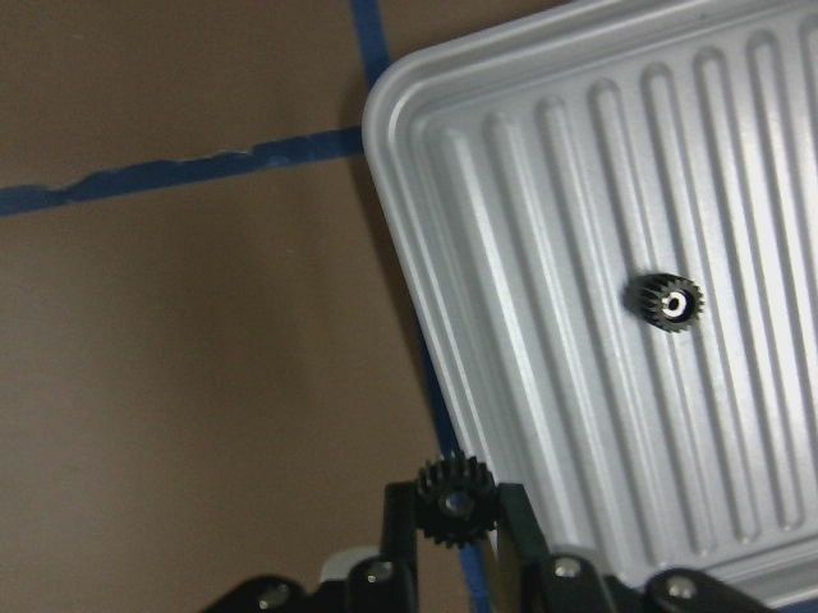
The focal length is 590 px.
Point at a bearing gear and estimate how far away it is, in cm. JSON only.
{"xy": [455, 485], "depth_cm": 14.5}
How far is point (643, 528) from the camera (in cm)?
25.5
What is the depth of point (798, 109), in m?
0.220
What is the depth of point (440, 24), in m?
0.211
